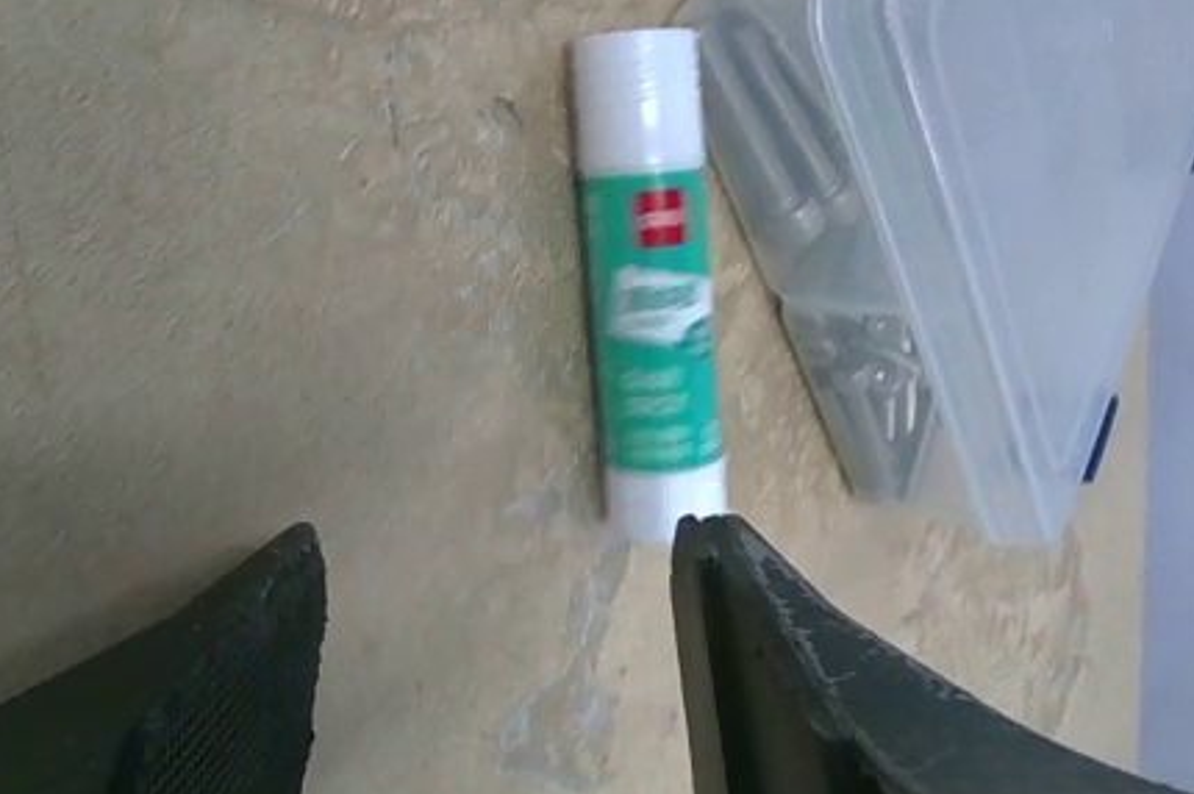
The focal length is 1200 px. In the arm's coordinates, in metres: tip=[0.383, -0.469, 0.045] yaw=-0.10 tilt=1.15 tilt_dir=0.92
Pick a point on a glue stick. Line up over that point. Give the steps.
Glue stick: at (637, 65)
Where the gripper would land: (378, 521)
Error right in the picture: about 0.036 m
Error up in the picture: about 0.069 m
Picture right, in the arm's axes = (cos(yaw), sin(yaw)) = (cos(-0.10), sin(-0.10)) = (0.995, -0.100)
Picture up, in the arm's axes = (-sin(yaw), cos(yaw)) = (0.100, 0.995)
Move = error right * picture right + error up * picture up = 0.036 * (0.995, -0.100) + 0.069 * (0.100, 0.995) = (0.043, 0.065) m
New position = tip + move = (0.383, -0.469) + (0.043, 0.065) = (0.426, -0.404) m
Length of the move = sqrt(0.043^2 + 0.065^2) = 0.078 m
Lined up already (within 0.02 m)? 0.078 >= 0.02, so no
